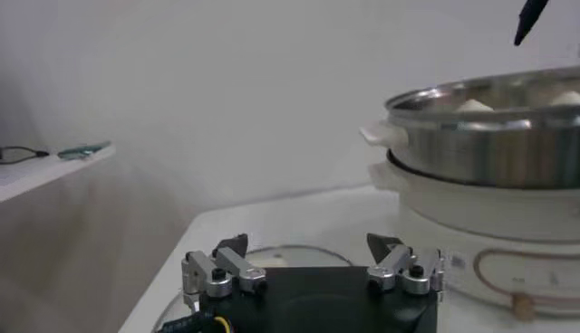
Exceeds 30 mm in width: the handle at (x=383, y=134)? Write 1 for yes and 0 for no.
1
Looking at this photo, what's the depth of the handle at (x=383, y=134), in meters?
0.36 m.
